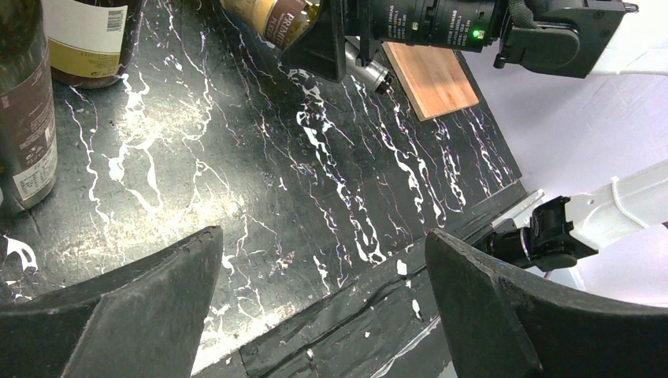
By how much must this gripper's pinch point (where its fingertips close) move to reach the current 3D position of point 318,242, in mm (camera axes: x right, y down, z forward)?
(-8, 39, 236)

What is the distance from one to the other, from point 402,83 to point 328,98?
18.2 centimetres

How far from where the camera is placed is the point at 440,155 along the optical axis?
589mm

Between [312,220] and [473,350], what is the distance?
0.978 feet

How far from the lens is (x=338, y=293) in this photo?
38.4 centimetres

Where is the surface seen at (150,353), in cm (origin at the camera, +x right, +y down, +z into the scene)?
(-4.7, 4.2, 8.8)

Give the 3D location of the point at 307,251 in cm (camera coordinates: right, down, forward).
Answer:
(-2.2, 6.5, 37.4)

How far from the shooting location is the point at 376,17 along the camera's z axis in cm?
31.6

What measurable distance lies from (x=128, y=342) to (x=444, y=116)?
0.65 metres

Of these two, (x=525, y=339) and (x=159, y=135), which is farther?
(x=159, y=135)

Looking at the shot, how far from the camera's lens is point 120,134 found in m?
0.30

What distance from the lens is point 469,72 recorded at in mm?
779

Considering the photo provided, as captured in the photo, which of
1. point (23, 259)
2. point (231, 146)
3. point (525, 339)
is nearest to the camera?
point (525, 339)

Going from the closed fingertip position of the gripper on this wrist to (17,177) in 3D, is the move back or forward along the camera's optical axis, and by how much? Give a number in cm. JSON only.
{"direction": "forward", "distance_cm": 4.1}

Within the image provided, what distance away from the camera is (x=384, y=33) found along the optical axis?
325 millimetres

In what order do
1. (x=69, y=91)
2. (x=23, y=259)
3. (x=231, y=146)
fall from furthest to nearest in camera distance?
(x=231, y=146)
(x=69, y=91)
(x=23, y=259)

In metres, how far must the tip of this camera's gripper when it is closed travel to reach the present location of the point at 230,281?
0.20

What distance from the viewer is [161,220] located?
0.30m

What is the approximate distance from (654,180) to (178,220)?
1.699ft

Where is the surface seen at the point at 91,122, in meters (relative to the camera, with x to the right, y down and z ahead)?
(-0.203, -0.060, 0.290)

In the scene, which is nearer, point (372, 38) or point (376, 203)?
point (372, 38)

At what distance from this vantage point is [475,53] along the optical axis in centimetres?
77.9

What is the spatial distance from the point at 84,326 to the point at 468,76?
2.756 feet

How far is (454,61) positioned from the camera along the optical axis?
2.336 ft

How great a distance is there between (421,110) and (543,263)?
0.987 feet

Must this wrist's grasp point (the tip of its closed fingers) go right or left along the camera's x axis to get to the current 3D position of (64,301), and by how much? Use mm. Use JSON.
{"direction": "left", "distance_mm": 51}

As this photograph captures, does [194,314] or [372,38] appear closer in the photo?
[194,314]
